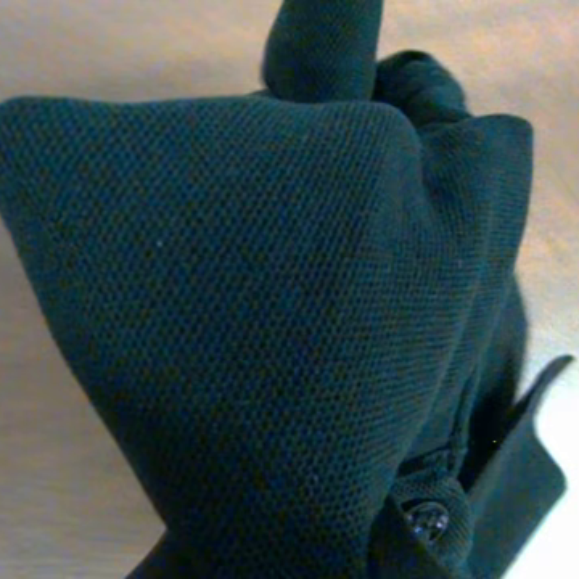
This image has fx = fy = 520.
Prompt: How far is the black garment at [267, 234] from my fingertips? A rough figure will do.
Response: Estimated at 5 centimetres.

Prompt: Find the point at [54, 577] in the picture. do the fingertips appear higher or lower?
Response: The fingertips are higher in the picture.

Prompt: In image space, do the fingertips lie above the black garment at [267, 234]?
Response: No.

